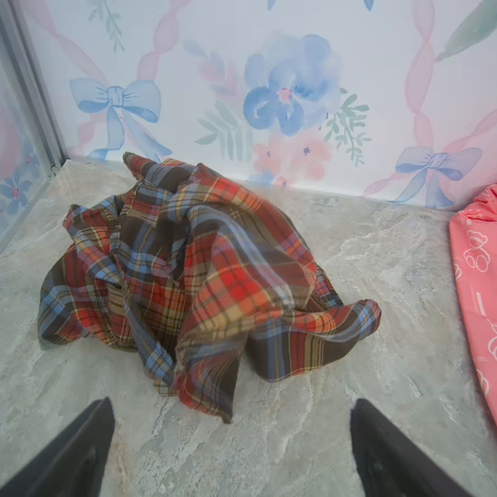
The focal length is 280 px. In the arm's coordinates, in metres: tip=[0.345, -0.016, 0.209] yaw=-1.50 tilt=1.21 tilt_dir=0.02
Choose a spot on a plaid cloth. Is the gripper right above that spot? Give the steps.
Plaid cloth: at (189, 276)
Where the gripper would land: (202, 483)
Gap right in the image ≈ -0.023 m
Gap up in the image ≈ 0.127 m
Image right, in the arm's axes = (cos(yaw), sin(yaw)) = (cos(-1.50), sin(-1.50)) = (0.071, -0.997)
Image up, in the arm's axes = (-sin(yaw), cos(yaw)) = (0.997, 0.071)
Move = gap right × image right + gap up × image up = -0.023 × (0.071, -0.997) + 0.127 × (0.997, 0.071) = (0.125, 0.032) m
New position = tip + move = (0.345, -0.016) + (0.125, 0.032) = (0.470, 0.016) m
Length of the move = √(0.125² + 0.032²) = 0.129 m
Lined up (within 0.02 m)? 0.129 ≥ 0.02, so no
